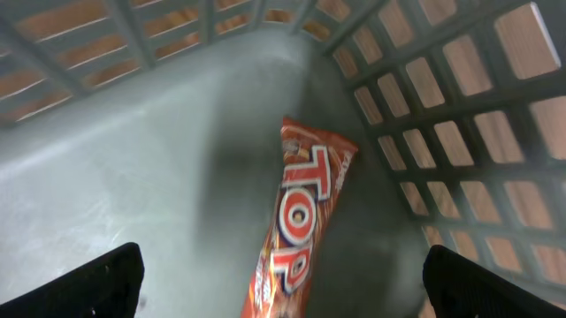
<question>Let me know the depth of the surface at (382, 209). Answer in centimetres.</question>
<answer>Close to 21.5 cm.</answer>
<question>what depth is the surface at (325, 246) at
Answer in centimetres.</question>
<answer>It's roughly 20.2 cm from the lens.</answer>
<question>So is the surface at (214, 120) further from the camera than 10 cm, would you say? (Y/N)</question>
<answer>Y</answer>
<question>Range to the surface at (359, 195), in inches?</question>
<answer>Somewhere near 8.3 in.</answer>
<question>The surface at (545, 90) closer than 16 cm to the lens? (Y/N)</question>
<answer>Y</answer>
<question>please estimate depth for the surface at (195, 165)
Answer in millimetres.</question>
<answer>Its depth is about 183 mm.</answer>
